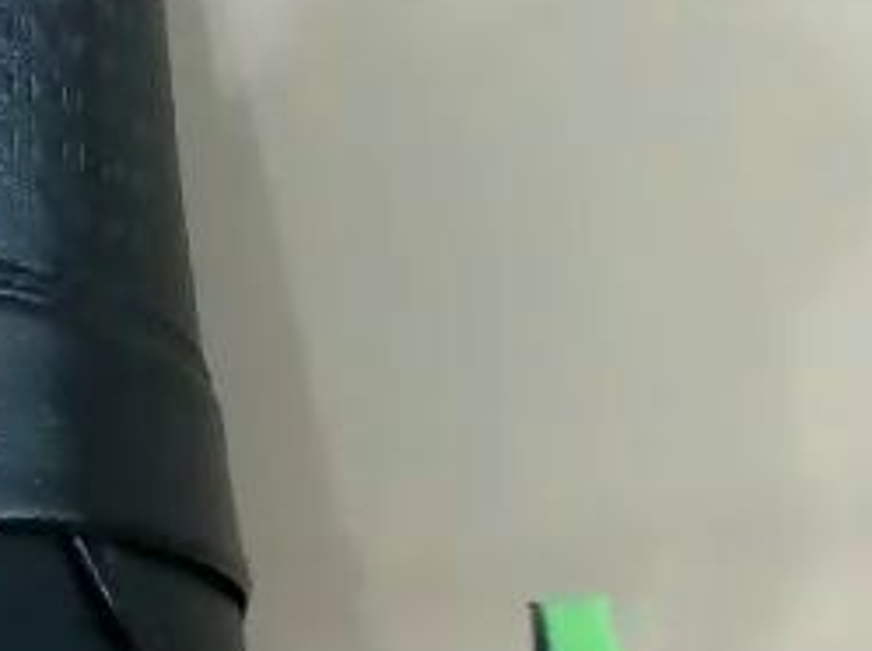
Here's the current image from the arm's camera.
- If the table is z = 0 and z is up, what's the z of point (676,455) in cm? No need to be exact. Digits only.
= 0
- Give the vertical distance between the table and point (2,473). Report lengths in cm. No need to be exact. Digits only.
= 8
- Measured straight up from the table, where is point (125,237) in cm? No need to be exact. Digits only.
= 6
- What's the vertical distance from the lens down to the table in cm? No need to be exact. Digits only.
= 18
